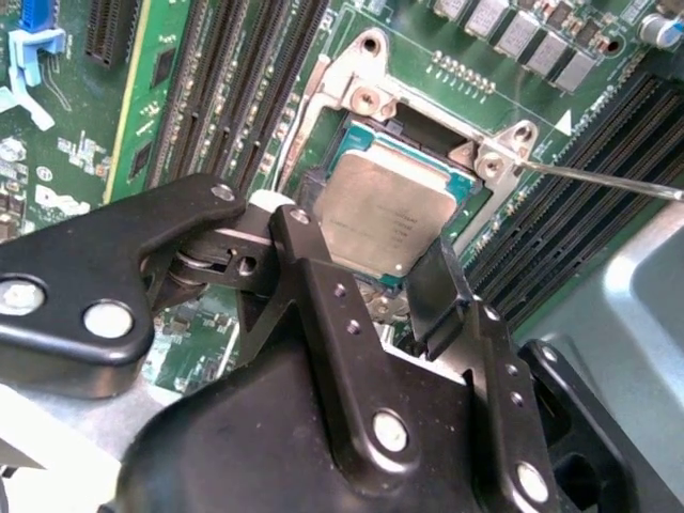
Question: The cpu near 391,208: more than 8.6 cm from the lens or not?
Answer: yes

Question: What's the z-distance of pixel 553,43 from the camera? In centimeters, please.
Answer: approximately 11.4 cm

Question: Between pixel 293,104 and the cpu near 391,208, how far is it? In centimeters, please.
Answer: approximately 4.6 cm

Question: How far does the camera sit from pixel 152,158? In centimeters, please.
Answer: approximately 13.6 cm

